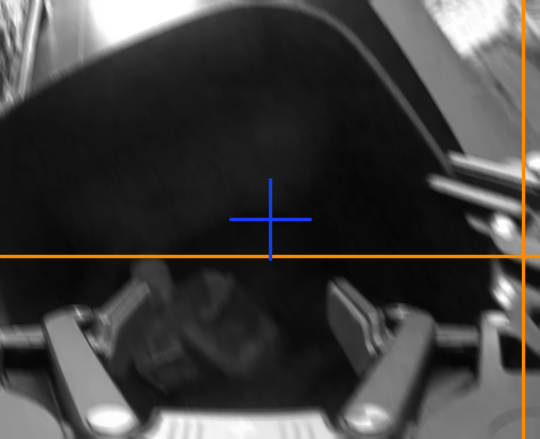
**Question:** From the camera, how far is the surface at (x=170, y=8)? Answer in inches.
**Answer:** 26.8 inches

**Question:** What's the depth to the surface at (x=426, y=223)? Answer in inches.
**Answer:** 7.9 inches

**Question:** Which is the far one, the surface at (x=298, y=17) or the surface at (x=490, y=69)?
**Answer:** the surface at (x=490, y=69)

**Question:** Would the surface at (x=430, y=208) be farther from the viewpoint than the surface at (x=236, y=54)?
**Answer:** no

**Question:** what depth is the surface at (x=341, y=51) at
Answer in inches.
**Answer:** 8.3 inches

